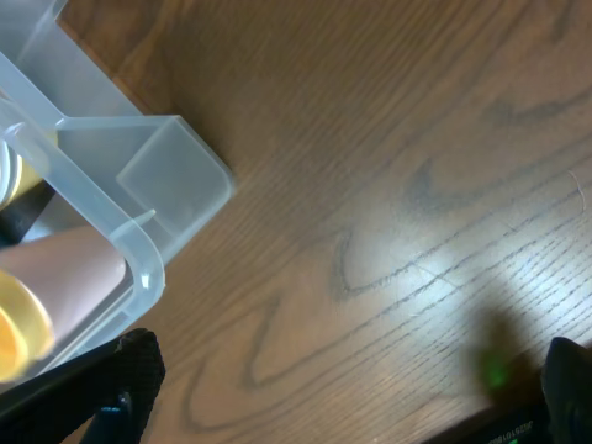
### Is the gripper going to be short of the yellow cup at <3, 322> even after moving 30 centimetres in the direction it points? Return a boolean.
false

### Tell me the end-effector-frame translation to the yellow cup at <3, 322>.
You'd move 19.5 centimetres left, 7.4 centimetres down and 10.6 centimetres forward.

